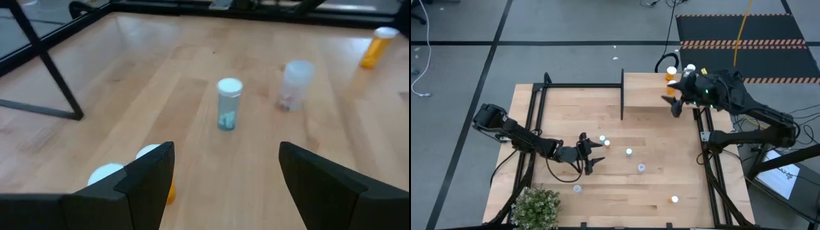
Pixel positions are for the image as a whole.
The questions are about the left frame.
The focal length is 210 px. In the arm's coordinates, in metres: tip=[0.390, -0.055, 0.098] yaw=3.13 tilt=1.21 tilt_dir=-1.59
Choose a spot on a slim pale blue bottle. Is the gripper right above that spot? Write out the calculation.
Slim pale blue bottle: at (228, 104)
Where the gripper would land: (215, 228)
Gap right in the picture ≈ 0.015 m
Gap up in the picture ≈ 0.109 m
Picture right, in the arm's axes = (cos(yaw), sin(yaw)) = (cos(3.13), sin(3.13)) = (-1.000, 0.012)
Picture up, in the arm's axes = (-sin(yaw), cos(yaw)) = (-0.012, -1.000)
Move = gap right · picture right + gap up · picture up = 0.015 · (-1.000, 0.012) + 0.109 · (-0.012, -1.000) = (-0.016, -0.109) m
Goal = tip + move = (0.390, -0.055) + (-0.016, -0.109) = (0.374, -0.164) m
Distance to move = √((-0.016)² + (-0.109)²) = 0.110 m
Lined up (within 0.02 m)? 0.110 ≥ 0.02, so no
